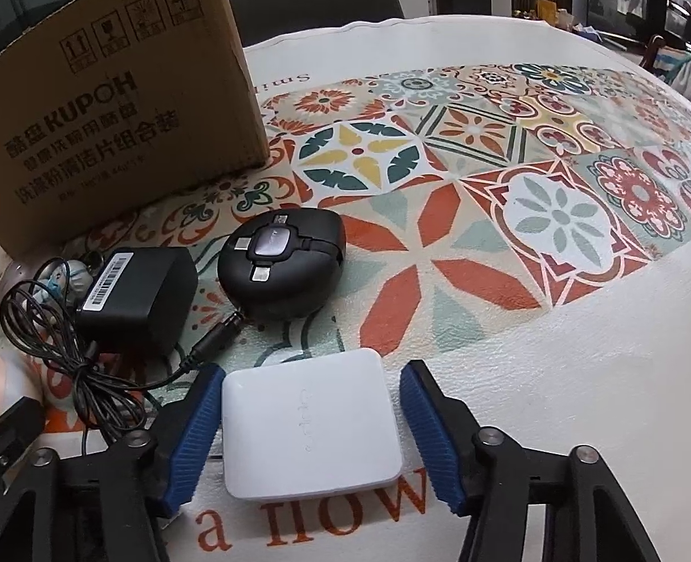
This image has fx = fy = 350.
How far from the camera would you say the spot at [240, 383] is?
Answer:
10.7 centimeters
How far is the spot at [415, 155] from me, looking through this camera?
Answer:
21.5 centimeters
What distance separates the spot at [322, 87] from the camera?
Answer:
30.6 centimeters
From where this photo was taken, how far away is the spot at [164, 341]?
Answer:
13.0 centimeters
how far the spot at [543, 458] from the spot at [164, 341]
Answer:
14.0 centimeters
